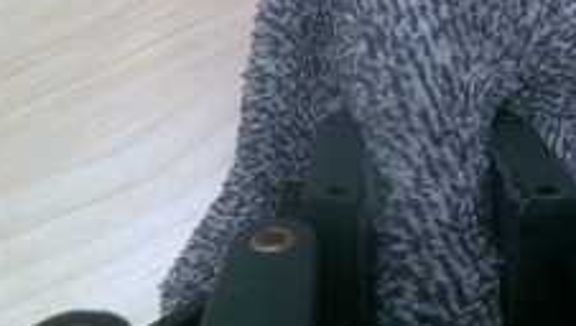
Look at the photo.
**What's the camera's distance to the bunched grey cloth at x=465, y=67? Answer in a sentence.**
The camera's distance to the bunched grey cloth at x=465, y=67 comes out to 8.1 centimeters.

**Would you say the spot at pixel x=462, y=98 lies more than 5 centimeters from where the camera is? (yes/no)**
yes

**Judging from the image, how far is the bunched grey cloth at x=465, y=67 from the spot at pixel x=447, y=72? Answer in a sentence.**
Measured in 3D, the distance from the bunched grey cloth at x=465, y=67 to the spot at pixel x=447, y=72 is 0.3 centimeters.

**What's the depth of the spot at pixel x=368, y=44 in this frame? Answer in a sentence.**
From where the picture was taken, the spot at pixel x=368, y=44 is about 8.5 centimeters away.

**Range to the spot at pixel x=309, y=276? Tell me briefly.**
The spot at pixel x=309, y=276 sits 6.4 centimeters from the camera.

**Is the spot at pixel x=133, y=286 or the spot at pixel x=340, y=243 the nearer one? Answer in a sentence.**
Of the spot at pixel x=133, y=286 and the spot at pixel x=340, y=243, the lower depth value goes to the spot at pixel x=340, y=243.

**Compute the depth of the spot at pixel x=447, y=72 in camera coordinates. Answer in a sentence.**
The camera sees the spot at pixel x=447, y=72 at a depth of 8.0 centimeters.

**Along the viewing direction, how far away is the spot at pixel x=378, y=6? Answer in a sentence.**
The z-distance from the camera to the spot at pixel x=378, y=6 is 8.5 centimeters.

